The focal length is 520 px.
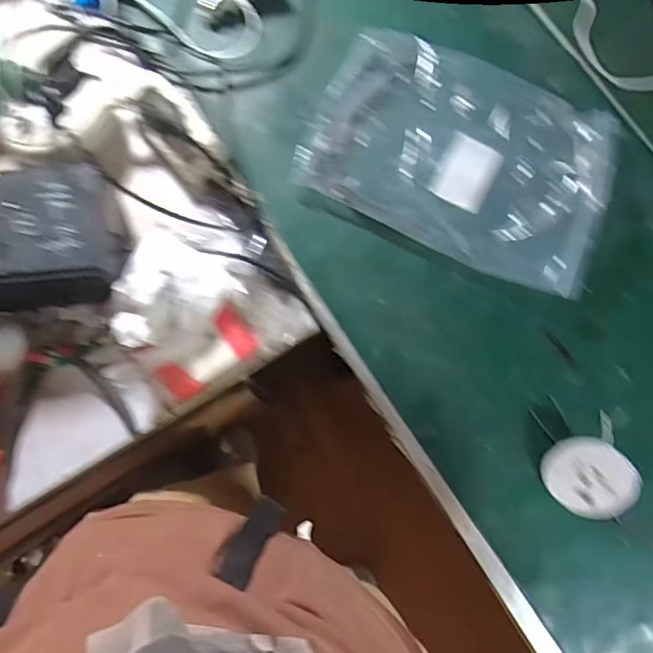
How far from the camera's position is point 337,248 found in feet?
1.82

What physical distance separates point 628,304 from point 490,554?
0.30 metres

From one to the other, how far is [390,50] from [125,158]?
0.33m

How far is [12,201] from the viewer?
46.7 centimetres

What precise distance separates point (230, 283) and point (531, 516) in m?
0.37

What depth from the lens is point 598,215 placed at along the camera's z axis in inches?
20.91

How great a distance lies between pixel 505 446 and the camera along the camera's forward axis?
511mm

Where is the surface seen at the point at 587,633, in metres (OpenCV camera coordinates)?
(0.246, 0.289, 0.485)

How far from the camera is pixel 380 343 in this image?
535 mm

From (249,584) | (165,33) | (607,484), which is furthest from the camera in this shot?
(165,33)

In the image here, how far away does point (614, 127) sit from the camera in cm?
55.9

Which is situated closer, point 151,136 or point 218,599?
point 218,599

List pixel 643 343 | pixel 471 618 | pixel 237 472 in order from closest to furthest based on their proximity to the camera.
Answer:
pixel 643 343 → pixel 237 472 → pixel 471 618

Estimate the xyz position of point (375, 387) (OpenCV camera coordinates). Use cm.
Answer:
(5.0, 6.3, 52.5)

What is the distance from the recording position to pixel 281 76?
0.60 meters

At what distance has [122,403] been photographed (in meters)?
0.51

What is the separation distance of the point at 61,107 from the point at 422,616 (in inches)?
47.96

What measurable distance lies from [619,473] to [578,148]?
344 mm

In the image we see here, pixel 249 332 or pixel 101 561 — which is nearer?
pixel 101 561

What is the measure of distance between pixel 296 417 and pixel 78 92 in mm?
916

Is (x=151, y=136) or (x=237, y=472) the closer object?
(x=151, y=136)

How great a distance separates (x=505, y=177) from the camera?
1.840 ft

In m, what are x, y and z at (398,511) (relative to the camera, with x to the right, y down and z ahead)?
(0.170, 0.439, 1.224)
